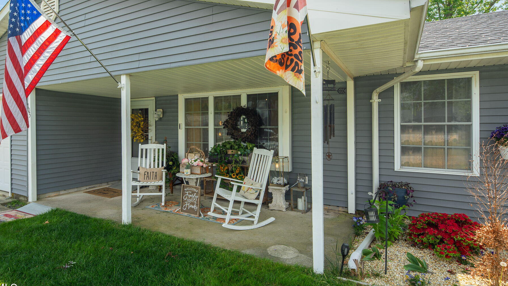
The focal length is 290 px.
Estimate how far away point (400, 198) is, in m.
4.090
